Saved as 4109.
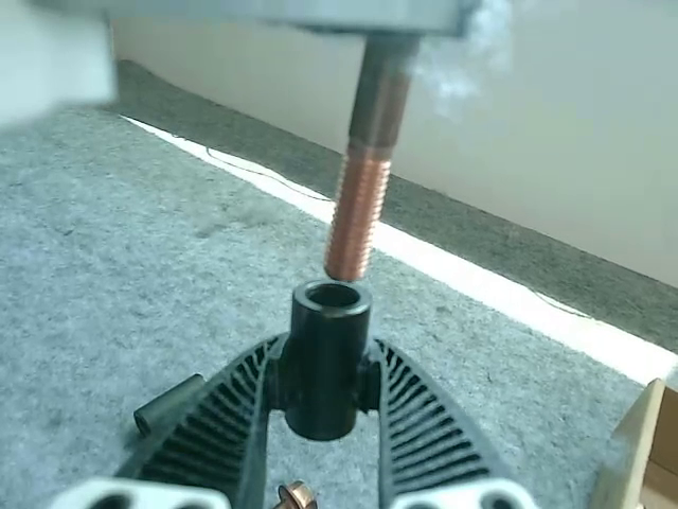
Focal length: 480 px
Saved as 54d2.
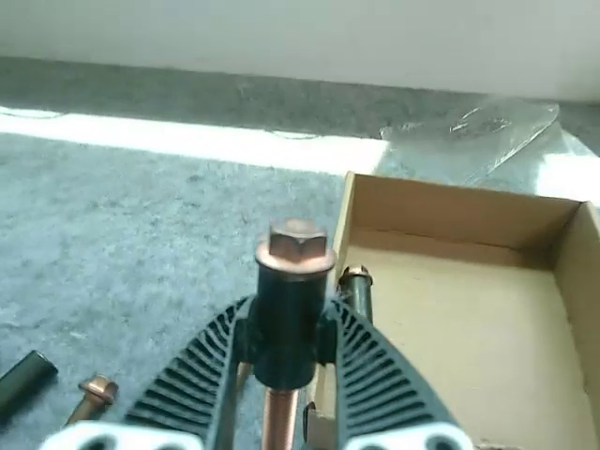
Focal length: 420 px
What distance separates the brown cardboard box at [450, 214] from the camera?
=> about 28.5 centimetres
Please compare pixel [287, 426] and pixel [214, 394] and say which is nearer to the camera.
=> pixel [214, 394]
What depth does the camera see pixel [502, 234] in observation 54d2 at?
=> about 29.1 centimetres
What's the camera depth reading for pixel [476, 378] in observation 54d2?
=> about 23.3 centimetres
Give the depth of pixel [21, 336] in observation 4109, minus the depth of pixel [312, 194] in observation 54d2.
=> -6.8 centimetres
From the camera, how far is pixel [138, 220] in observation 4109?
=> about 37.8 centimetres
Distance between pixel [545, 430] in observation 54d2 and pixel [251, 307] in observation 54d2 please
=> about 18.7 centimetres
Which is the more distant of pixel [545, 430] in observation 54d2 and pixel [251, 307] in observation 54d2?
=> pixel [545, 430] in observation 54d2
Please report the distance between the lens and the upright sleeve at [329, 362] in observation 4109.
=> about 10.4 centimetres
